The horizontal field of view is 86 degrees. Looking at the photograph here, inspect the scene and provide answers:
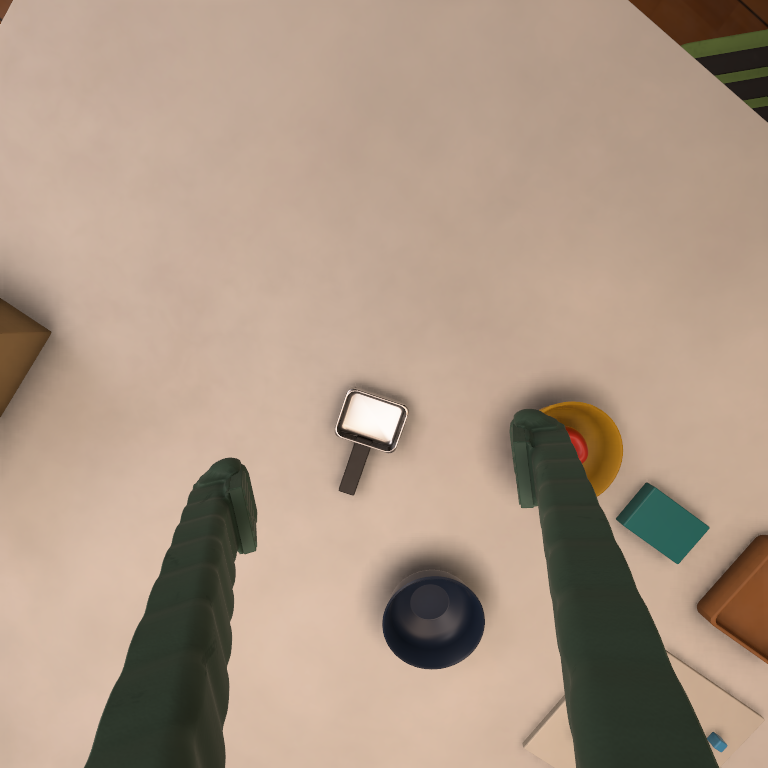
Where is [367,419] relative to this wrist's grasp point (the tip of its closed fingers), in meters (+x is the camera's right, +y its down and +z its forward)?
(-0.018, -0.005, 0.259)

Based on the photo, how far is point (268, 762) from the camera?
1.827 ft

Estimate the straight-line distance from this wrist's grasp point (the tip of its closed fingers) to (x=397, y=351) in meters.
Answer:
0.27

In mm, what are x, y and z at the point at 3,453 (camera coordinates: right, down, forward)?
(-453, 83, 491)

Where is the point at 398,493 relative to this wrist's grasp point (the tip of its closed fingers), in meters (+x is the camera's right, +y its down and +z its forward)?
(0.019, 0.088, 0.276)

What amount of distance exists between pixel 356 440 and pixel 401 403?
0.07 meters

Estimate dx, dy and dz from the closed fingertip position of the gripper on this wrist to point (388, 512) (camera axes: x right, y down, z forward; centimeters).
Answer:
(0.7, 11.2, 27.9)

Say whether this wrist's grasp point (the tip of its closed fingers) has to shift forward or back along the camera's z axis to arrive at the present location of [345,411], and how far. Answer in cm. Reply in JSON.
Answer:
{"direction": "forward", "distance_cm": 25.6}

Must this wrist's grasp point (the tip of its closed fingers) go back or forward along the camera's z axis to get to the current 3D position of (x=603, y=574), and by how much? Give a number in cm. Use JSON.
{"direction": "back", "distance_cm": 13.5}

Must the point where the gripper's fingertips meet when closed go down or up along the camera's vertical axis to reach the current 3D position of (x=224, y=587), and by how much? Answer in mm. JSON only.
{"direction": "down", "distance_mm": 21}

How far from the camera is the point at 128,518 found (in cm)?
50.5

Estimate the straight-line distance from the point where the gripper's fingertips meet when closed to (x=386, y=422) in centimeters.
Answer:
26.0

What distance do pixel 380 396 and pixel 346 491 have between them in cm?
12.2

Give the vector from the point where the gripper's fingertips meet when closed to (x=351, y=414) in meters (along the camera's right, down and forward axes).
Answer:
(-0.037, -0.011, 0.258)

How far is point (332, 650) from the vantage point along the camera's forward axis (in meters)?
0.53

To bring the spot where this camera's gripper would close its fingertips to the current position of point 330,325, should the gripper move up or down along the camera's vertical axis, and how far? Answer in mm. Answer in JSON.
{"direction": "up", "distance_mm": 114}

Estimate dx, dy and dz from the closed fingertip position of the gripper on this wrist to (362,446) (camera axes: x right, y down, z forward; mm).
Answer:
(-24, 26, 252)

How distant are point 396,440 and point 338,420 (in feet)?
0.23

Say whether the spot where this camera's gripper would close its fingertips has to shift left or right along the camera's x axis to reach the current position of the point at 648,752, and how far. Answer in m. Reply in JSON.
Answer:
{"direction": "right", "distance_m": 0.038}

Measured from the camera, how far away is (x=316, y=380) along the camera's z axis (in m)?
0.48
